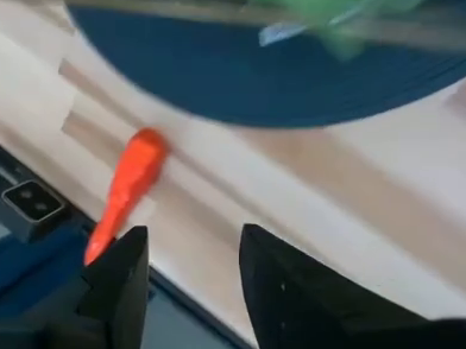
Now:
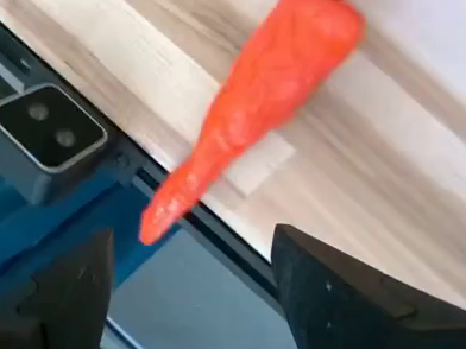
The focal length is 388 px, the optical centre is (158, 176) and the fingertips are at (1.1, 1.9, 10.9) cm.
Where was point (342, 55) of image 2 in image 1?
[156, 159]
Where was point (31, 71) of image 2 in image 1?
[21, 174]
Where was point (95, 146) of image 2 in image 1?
[57, 210]
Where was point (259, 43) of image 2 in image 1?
[122, 155]
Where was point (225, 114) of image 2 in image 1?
[118, 189]
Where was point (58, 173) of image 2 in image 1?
[38, 224]
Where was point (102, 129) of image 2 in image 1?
[60, 202]
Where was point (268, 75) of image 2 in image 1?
[133, 169]
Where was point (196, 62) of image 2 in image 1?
[104, 164]
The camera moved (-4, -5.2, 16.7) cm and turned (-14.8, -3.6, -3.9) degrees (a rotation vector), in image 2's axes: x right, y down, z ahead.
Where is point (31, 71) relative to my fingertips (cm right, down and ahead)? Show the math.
Same point in image 1: (21, 174)
Lens distortion: small, but the point shifts too little to triangulate reliably
Depth ≈ 21.0 cm
Right of the camera = (x - centre x) * depth / focal length = (31 - 158) * 21.0 / 388 = -6.9 cm
Down from the camera = (y - centre y) * depth / focal length = (71 - 176) * 21.0 / 388 = -5.7 cm
Offset = (right, down, depth) - fingertips = (-6.9, -5.7, 21.0) - (1.1, 1.9, 10.9) = (-8.0, -7.6, 10.1) cm
Between the fingers? no
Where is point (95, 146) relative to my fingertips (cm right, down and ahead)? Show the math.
Same point in image 1: (57, 210)
Lens distortion: small
With the camera's turn undone = (57, 210) rotated by (14.8, 3.6, 3.9) degrees = (83, 103)
Disparity in y = 103 - 146 = -43 px
Pixels from centre = 103 - 176 = -73 px
Depth = (focal length * move down - pixels from centre * move ahead) / disparity = (388 * (-5.2) - (-73) * 16.7) / (-43) = (-2017.6 - (-1219.1)) / (-43) = -798.5 / (-43) = 18.6 cm
Right of the camera = (x - centre x) * depth / focal length = (95 - 158) * 18.6 / 388 = -3.0 cm
Down from the camera = (y - centre y) * depth / focal length = (146 - 176) * 18.6 / 388 = -1.4 cm
Offset = (right, down, depth) - fingertips = (-3.0, -1.4, 18.6) - (1.1, 1.9, 10.9) = (-4.1, -3.3, 7.7) cm
Between the fingers? no
